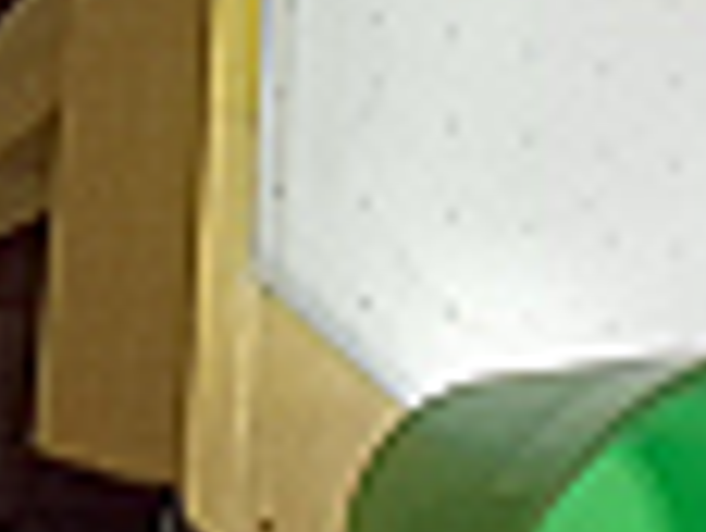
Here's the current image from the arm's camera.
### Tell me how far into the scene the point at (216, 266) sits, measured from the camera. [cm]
roughly 26.7 centimetres

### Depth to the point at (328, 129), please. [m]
roughly 0.297 metres

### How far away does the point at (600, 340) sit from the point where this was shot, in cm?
roughly 33.2 centimetres

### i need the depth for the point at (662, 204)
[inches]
roughly 13.7 inches

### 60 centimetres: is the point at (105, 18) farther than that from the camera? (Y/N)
N

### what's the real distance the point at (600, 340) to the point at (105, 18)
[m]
roughly 0.180 metres

